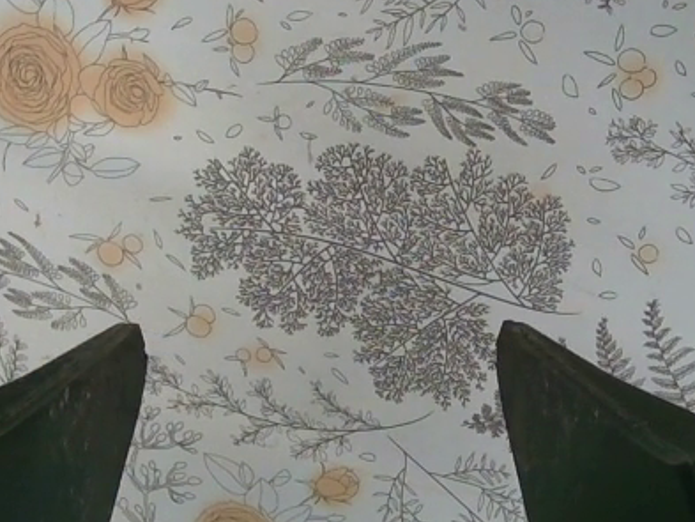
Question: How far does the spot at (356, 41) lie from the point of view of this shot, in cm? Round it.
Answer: About 26 centimetres from the camera.

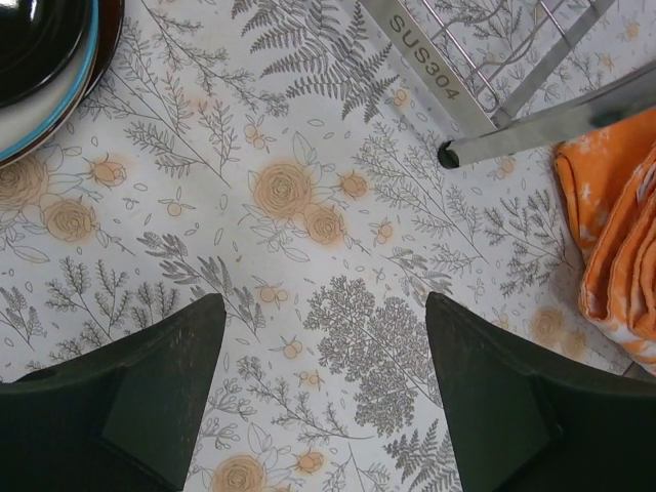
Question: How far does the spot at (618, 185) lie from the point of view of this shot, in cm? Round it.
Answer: About 37 centimetres from the camera.

